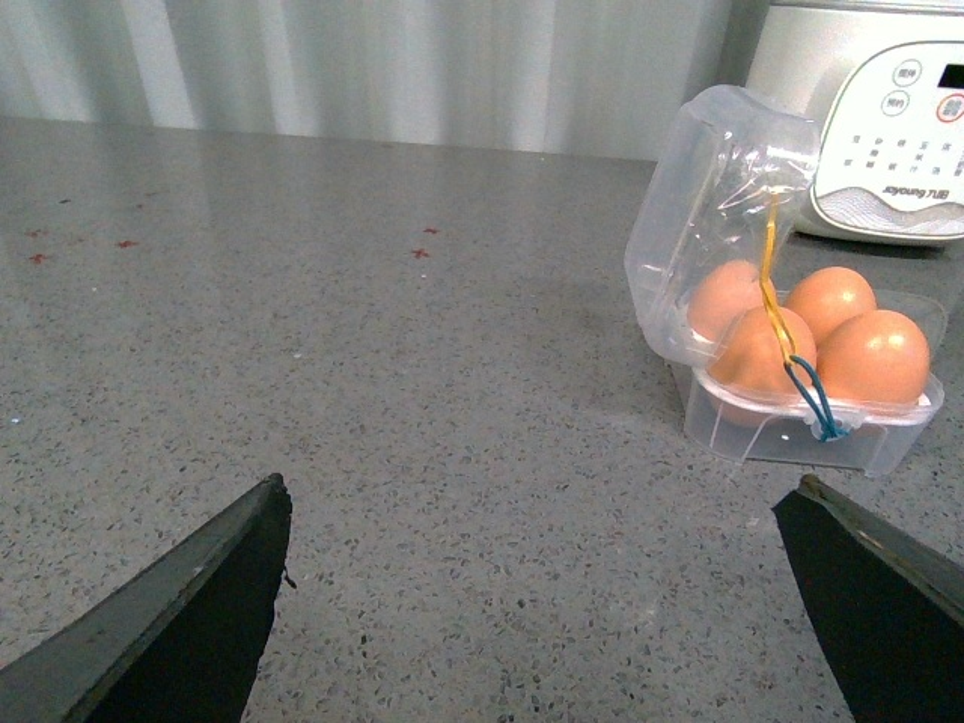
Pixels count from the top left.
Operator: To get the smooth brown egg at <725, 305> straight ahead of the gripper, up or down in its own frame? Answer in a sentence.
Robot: Shift down.
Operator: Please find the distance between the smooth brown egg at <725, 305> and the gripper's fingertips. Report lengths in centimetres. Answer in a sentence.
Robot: Distance is 18.8 cm.
